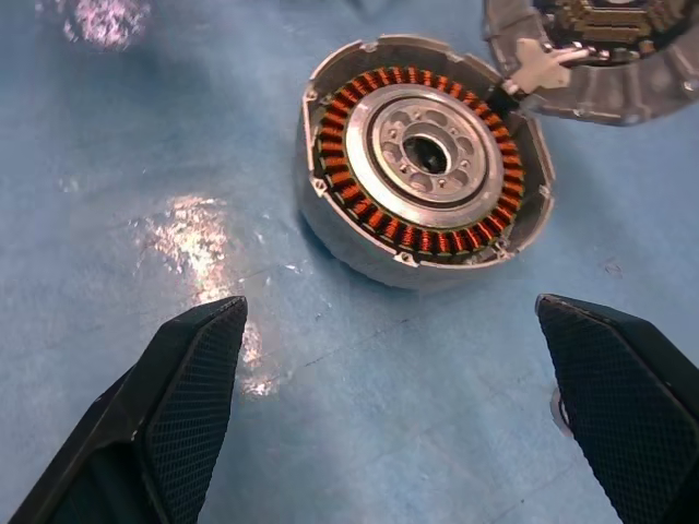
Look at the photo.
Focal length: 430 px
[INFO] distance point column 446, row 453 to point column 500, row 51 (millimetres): 151
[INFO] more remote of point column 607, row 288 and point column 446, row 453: point column 607, row 288
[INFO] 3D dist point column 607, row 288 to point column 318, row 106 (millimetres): 145
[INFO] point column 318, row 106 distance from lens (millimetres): 154
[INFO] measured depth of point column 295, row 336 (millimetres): 153
